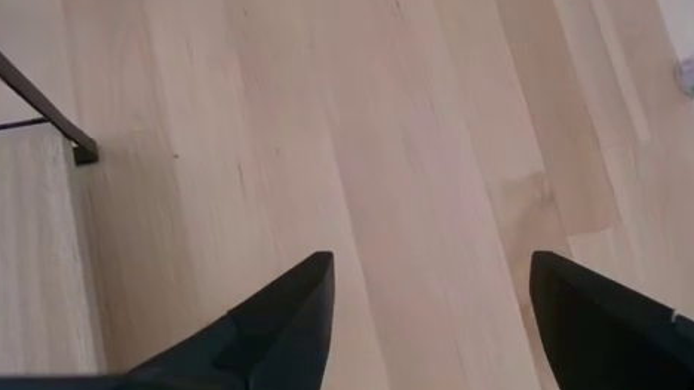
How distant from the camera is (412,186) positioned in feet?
1.019

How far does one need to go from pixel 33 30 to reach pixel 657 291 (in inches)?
17.12

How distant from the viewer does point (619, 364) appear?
6.9cm

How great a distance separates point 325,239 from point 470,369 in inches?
4.75

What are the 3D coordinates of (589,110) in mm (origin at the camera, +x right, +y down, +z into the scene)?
(178, -62, 339)

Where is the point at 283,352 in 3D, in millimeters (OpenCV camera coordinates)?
(-9, 23, 73)

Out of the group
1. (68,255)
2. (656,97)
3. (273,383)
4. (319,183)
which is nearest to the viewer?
(273,383)

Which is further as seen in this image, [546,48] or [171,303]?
[546,48]

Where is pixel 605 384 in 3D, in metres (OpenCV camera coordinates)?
(0.041, 0.030, 0.072)

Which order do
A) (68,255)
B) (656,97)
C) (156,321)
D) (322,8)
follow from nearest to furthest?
(68,255), (156,321), (322,8), (656,97)

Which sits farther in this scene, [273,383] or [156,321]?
[156,321]

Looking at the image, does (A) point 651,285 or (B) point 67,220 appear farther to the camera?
(A) point 651,285

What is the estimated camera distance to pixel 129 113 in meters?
0.296

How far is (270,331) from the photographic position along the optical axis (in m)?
0.070

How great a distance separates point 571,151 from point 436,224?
0.116 meters

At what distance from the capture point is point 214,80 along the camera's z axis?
307 mm

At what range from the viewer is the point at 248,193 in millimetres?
296

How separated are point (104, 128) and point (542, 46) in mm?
298

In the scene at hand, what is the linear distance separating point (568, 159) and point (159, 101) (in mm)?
273

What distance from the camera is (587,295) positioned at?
3.13 inches

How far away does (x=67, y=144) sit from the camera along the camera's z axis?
25.0cm

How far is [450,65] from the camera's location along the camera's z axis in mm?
330

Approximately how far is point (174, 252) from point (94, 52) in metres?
0.131
